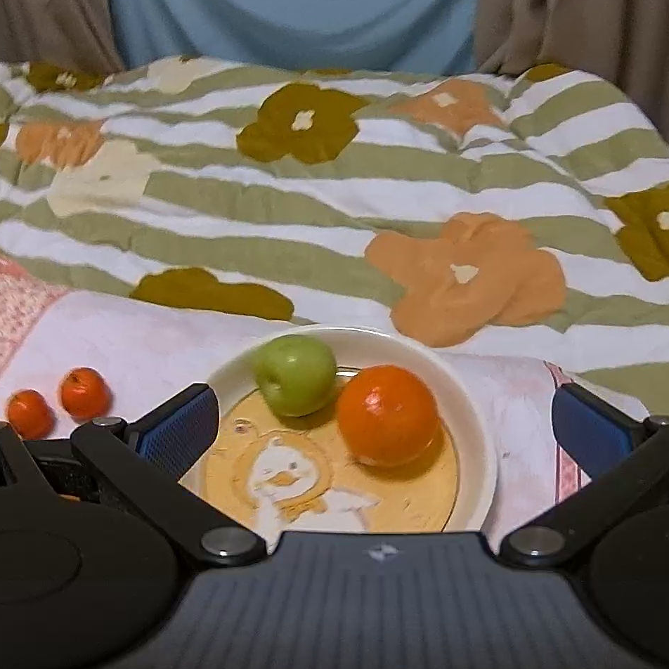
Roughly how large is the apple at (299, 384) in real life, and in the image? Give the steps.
Physical size: about 5.4 cm
Edge pixels: (283, 335), (310, 415)
Apparent size = sqrt((310 - 283)^2 + (415 - 335)^2) = 84 px
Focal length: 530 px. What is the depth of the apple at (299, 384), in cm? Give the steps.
Distance = focal length * physical size / apparent size = 530 * 5.4 / 84 = 34.1 cm
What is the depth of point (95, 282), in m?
0.735
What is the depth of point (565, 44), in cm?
107.1
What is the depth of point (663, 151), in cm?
89.6
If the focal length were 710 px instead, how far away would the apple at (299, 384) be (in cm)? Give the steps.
Distance = focal length * physical size / apparent size = 710 * 5.4 / 84 = 45.6 cm
